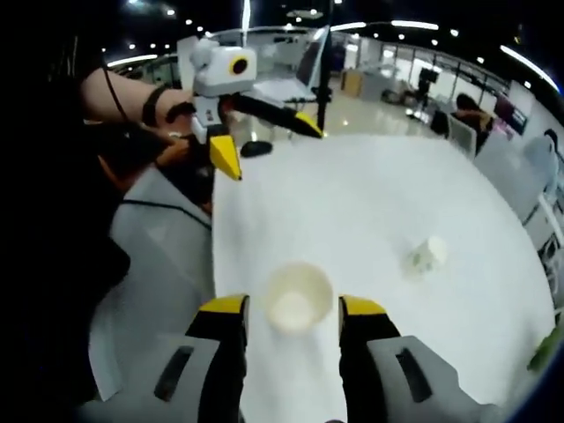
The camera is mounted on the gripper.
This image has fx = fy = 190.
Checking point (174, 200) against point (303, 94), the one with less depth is point (174, 200).
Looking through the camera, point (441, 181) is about 48.5 centimeters away.
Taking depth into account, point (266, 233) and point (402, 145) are 65.4 centimeters apart.
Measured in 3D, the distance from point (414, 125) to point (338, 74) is 254.5 centimeters.
